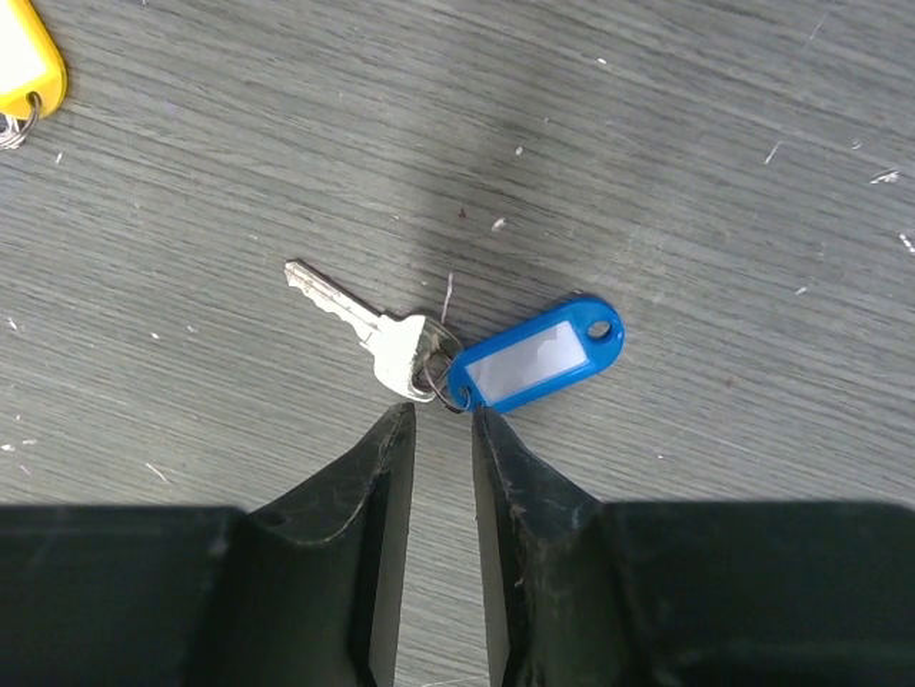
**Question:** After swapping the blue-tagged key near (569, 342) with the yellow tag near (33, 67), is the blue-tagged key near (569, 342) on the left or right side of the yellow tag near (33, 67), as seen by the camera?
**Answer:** left

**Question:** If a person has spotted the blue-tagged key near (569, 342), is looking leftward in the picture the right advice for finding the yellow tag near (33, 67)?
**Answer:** yes

